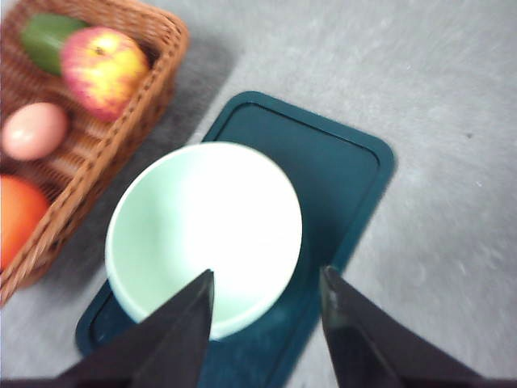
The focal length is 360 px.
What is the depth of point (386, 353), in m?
0.07
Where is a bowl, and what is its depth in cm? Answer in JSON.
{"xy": [201, 234], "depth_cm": 29.2}
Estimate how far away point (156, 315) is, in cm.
9.2
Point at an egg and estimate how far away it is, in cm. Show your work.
Location: (33, 130)
Endpoints: (34, 103), (34, 160)
Span in pixels = 160 − 103 = 57 px
Real span ≈ 5.0 cm
Distance from the camera = focal length × real span ÷ span in pixels = 360 × 5.0 ÷ 57 = 31.6 cm
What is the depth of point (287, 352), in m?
0.26
